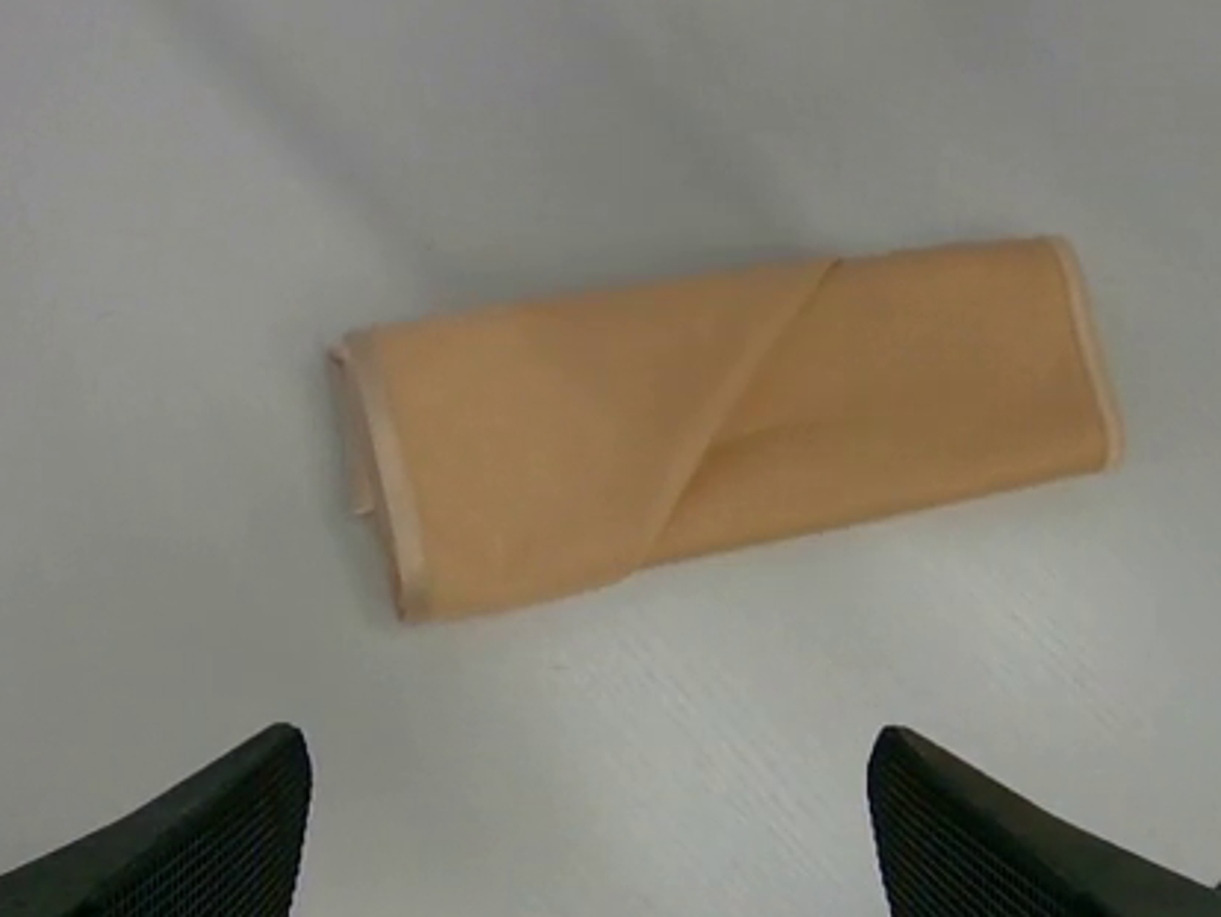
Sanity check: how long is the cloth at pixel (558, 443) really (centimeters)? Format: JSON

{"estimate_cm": 25.9}

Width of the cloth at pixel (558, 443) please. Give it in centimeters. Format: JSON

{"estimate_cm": 9.1}

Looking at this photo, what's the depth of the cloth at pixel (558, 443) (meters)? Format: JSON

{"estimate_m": 0.378}

